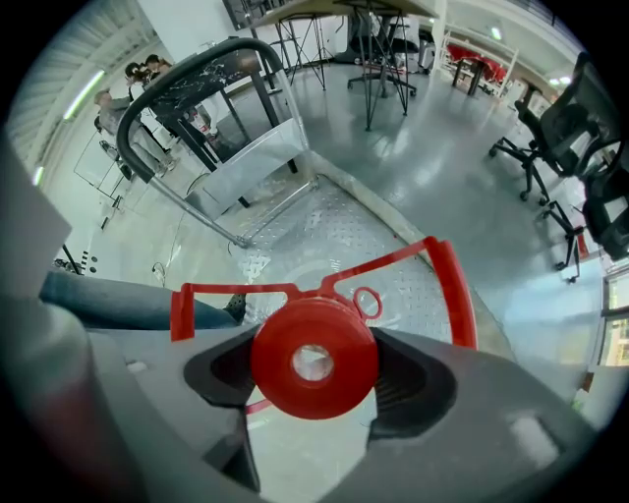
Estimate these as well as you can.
What's the camera's distance to pixel (275, 189)? Roughly is fine. Say it as you would aloud. ninety-nine centimetres
Say the depth of pixel (353, 186). Roughly is fine. Say it as you would aloud. sixty-two centimetres
How much distance lies between pixel (275, 189) and pixel (384, 226), point to point? Roughly is fine. Say it as you would aloud. seventy-eight centimetres
How far does the camera sit from pixel (246, 175)? Roughly is fine. Say it as you would aloud. forty-six centimetres
Where along the depth axis is pixel (384, 226), counting from the camera? Roughly is fine. Say it as you would aloud. sixty-one centimetres
What's the distance to pixel (381, 199) from the camera position? Roughly is fine. Say it as you would aloud. fifty-three centimetres
What is the distance between the camera and pixel (320, 150)? Roughly is fine. Say it as you would aloud. sixty-seven centimetres
